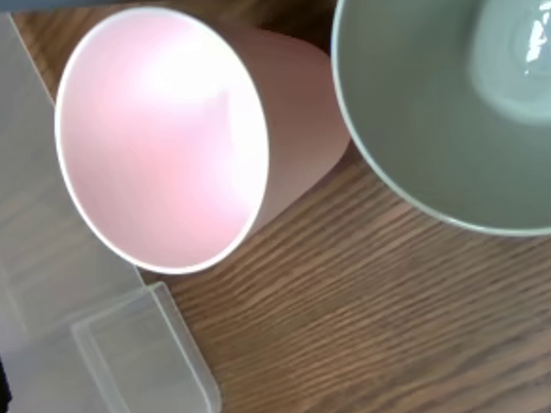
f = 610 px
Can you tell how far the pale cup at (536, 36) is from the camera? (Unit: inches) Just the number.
7.4
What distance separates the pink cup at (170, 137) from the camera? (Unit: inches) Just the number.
8.3
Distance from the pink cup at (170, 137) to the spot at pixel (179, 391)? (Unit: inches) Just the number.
5.9
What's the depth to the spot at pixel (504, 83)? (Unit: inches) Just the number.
7.7
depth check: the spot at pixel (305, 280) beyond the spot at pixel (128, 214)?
yes
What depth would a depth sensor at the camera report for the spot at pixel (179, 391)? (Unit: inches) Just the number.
12.1
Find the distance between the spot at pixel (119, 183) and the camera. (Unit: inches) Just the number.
7.7
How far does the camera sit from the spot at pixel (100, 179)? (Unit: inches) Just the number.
7.6
